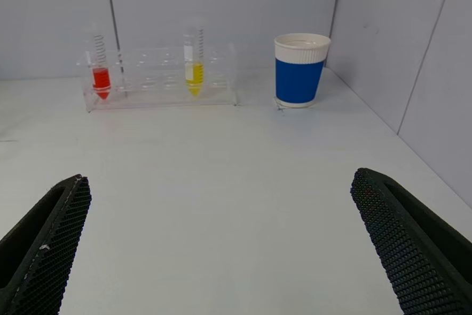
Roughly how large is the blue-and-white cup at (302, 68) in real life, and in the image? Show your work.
True size ≈ 11.0 cm
Opposite edges: (302, 33), (302, 107)
Size in pixels = 107 - 33 = 74 px
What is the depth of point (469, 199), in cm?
33.2
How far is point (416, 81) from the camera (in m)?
0.407
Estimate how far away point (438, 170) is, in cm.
37.4
